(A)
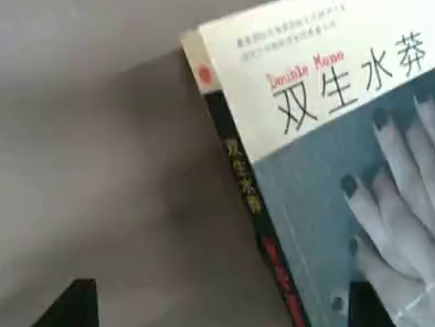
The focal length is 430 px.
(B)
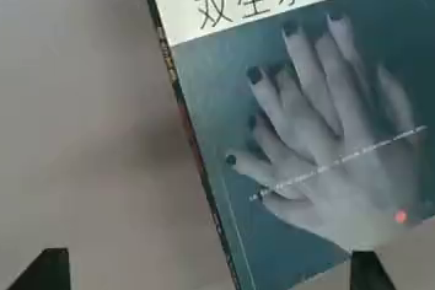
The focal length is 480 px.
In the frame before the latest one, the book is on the right.
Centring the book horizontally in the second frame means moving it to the left.
